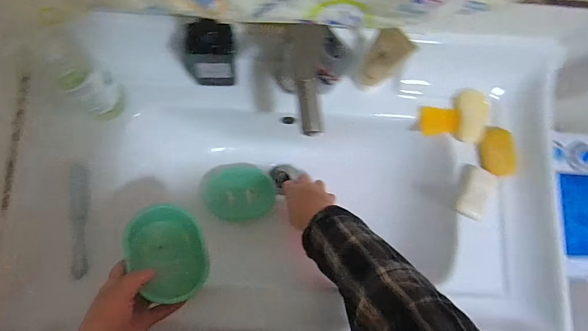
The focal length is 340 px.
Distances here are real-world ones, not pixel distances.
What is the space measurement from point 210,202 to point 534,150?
558mm

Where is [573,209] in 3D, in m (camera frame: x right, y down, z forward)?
(0.818, 0.130, 1.046)

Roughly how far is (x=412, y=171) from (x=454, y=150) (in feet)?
0.241

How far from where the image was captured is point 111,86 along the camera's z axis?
0.482 meters

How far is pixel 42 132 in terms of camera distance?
1.491 ft

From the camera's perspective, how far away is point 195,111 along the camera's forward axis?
614 mm

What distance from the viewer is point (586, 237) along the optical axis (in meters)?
1.032

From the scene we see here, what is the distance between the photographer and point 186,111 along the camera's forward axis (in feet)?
1.990

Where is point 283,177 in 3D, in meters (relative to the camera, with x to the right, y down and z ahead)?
(-0.022, 0.024, 0.681)

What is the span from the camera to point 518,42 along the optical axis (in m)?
0.595

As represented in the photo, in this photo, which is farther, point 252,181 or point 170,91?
point 252,181

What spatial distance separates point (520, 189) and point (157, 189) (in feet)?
1.985

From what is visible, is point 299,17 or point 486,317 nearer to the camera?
point 299,17

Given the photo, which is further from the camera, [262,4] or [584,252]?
[584,252]

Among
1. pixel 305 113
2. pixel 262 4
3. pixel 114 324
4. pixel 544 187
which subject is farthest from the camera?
pixel 544 187

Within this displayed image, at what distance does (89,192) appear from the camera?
496 millimetres

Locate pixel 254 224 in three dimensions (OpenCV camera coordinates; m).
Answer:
(-0.076, 0.113, 0.634)

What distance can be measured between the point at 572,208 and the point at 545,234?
0.675m

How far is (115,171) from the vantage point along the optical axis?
1.745 ft

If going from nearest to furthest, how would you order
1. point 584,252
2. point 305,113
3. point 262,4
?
point 262,4, point 305,113, point 584,252

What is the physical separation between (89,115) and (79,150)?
0.187ft

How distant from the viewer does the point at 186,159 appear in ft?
2.072

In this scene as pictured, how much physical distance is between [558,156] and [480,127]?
514 millimetres
